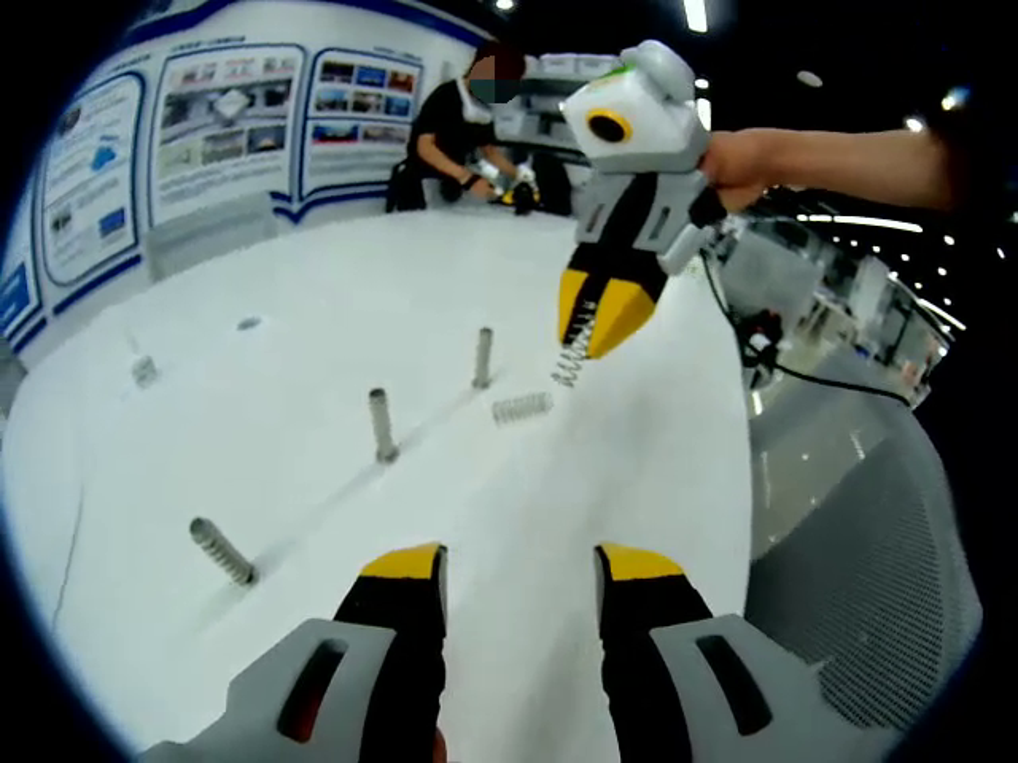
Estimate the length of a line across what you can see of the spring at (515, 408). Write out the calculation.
Actual size ≈ 5.5 cm
Opposite edges: (493, 414), (552, 401)
Apparent size = √((552 − 493)² + (414 − 401)²) = 60 px
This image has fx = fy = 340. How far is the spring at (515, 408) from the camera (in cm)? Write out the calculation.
Depth = focal length × actual size / apparent size = 340 × 5.5 / 60 = 31.2 cm
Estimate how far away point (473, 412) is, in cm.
28.2
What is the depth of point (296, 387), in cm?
26.8
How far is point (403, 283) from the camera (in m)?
0.502
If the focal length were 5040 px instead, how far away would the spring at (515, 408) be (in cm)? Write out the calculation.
Depth = focal length × actual size / apparent size = 5040 × 5.5 / 60 = 462.0 cm
